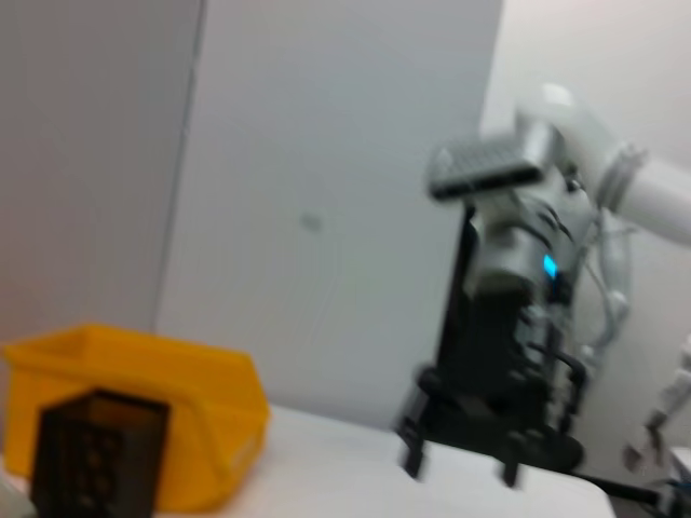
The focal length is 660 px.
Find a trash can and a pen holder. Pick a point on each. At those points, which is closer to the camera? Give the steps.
Trash can: at (185, 414), depth ≈ 55.3 cm
Pen holder: at (95, 454), depth ≈ 46.9 cm
Depths: 46.9 < 55.3
Answer: pen holder
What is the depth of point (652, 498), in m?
2.759
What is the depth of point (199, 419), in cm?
55.2
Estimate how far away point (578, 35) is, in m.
2.488
